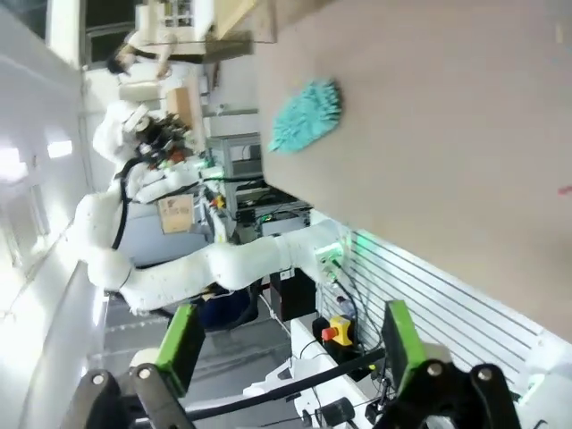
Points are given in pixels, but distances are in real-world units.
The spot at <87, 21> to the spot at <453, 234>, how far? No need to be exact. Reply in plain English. Somewhere around 8.23 metres.
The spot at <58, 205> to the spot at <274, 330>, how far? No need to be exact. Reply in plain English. Somewhere around 3.69 metres.
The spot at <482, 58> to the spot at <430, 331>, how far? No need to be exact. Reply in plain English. Somewhere around 0.59 metres.
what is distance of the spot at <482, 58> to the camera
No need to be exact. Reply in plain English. The spot at <482, 58> sits about 0.30 metres away.
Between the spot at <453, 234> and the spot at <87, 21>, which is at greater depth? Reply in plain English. The spot at <87, 21>, I'd say.
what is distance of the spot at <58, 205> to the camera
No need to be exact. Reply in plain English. About 3.76 metres from the camera.
